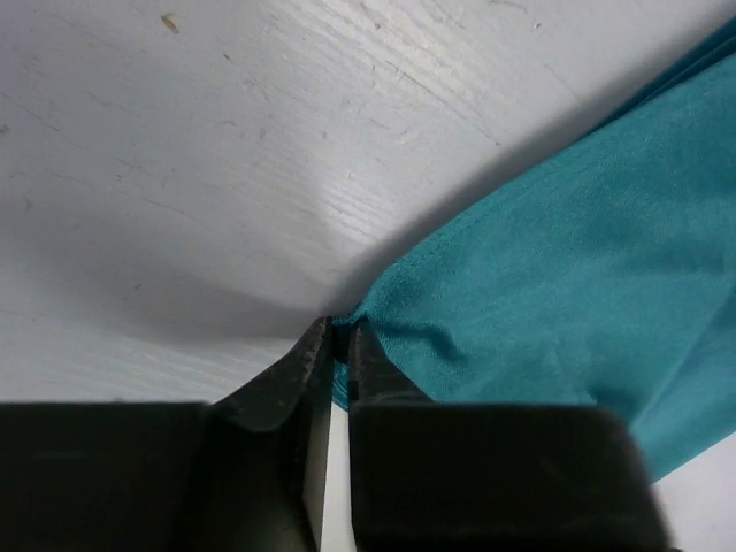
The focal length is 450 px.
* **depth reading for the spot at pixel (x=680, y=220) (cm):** 16
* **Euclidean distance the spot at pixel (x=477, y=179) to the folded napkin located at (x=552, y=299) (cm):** 6
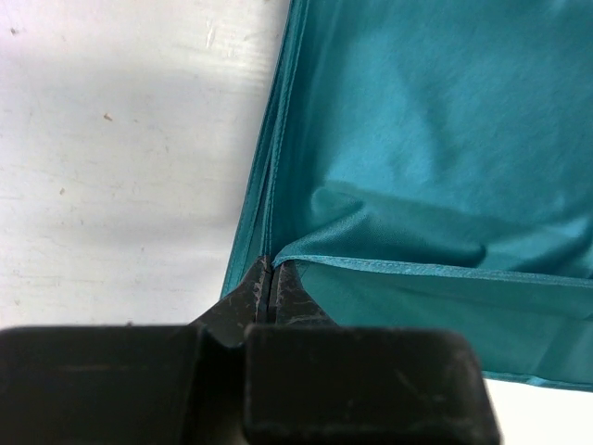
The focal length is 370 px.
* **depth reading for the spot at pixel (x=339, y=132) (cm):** 19
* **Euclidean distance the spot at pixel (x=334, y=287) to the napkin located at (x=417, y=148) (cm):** 9
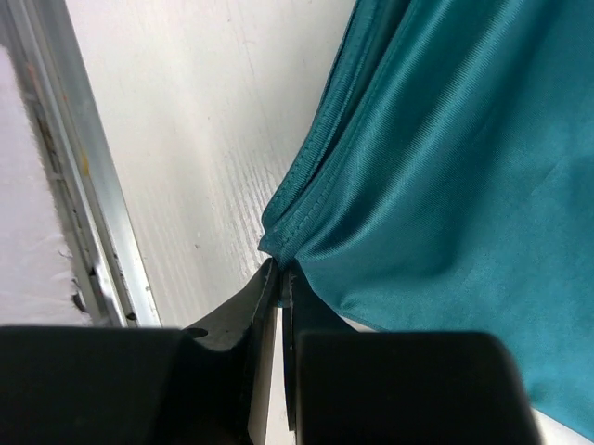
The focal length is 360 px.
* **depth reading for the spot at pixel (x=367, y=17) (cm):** 16
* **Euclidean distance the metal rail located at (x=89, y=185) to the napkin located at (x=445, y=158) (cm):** 20
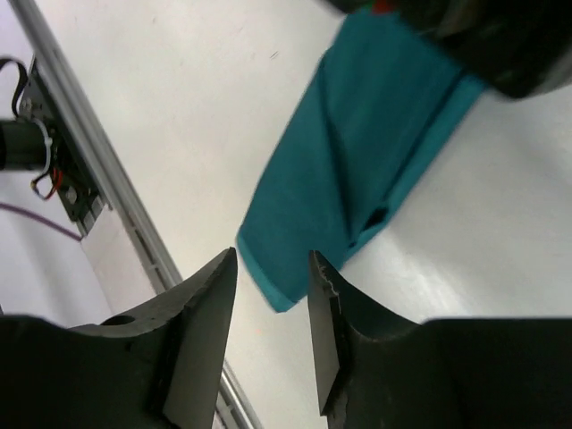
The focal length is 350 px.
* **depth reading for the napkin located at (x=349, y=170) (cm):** 21
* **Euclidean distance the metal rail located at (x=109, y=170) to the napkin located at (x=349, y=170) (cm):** 30
